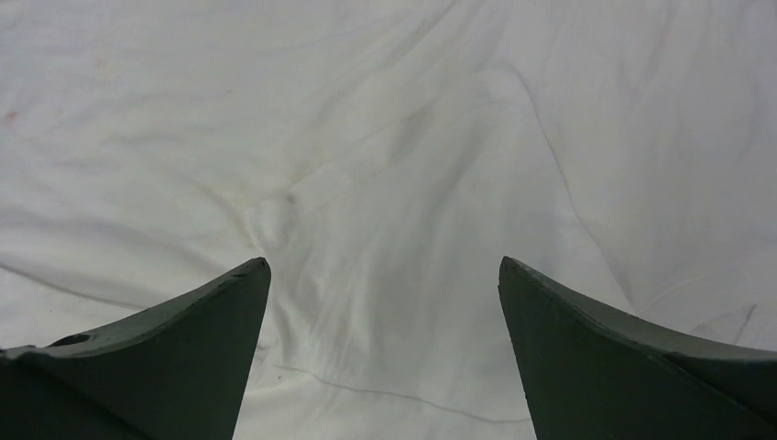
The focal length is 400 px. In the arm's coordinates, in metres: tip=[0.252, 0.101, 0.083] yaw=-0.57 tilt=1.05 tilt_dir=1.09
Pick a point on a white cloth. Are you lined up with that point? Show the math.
White cloth: pixel (381, 142)
Spot straight below the gripper: (405, 273)
Gap right in the picture ≈ -0.012 m
Gap up in the picture ≈ 0.076 m
Picture right, in the arm's axes = (cos(yaw), sin(yaw)) = (cos(-0.57), sin(-0.57)) = (0.842, -0.540)
Picture up, in the arm's axes = (-sin(yaw), cos(yaw)) = (0.540, 0.842)
Move = gap right · picture right + gap up · picture up = -0.012 · (0.842, -0.540) + 0.076 · (0.540, 0.842) = (0.031, 0.070) m
Target = tip + move = (0.252, 0.101) + (0.031, 0.070) = (0.283, 0.171) m
Length of the move = √(0.031² + 0.070²) = 0.077 m
Lined up (within 0.02 m)? 0.077 ≥ 0.02, so no
